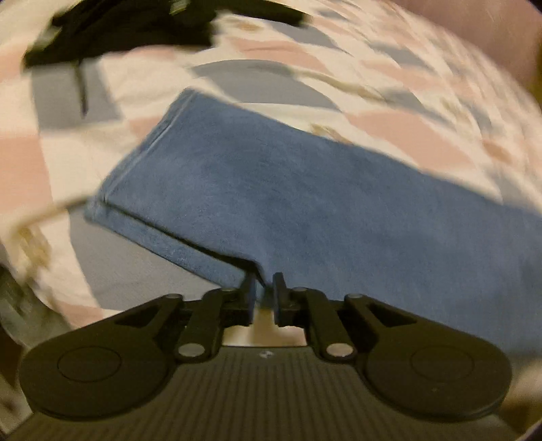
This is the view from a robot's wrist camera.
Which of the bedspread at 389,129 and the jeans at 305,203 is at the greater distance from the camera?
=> the bedspread
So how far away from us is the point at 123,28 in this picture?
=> about 0.249m
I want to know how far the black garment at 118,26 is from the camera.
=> about 0.243m
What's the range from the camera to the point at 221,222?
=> about 0.194m
